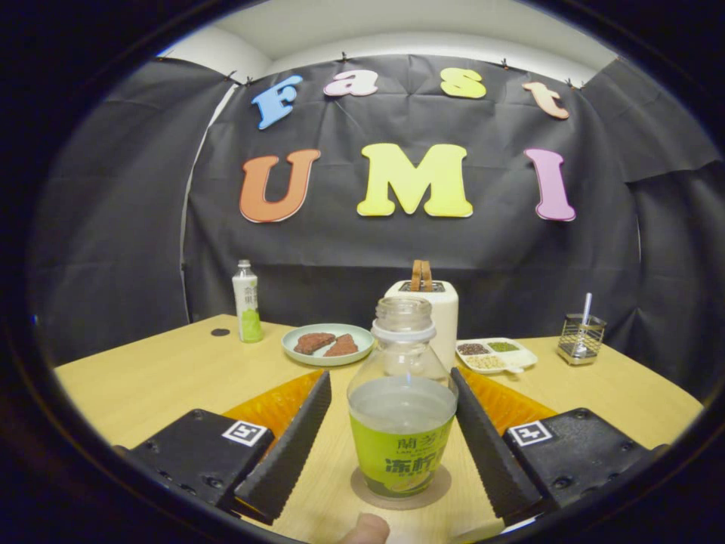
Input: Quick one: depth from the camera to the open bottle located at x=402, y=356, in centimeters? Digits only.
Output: 11.0
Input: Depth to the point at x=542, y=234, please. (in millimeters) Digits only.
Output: 562
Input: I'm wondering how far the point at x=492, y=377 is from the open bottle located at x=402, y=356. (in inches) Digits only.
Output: 13.5
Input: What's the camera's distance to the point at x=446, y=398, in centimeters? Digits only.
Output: 9.7
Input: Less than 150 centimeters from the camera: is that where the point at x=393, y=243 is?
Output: yes
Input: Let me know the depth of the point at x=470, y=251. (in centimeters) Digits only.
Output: 61.9
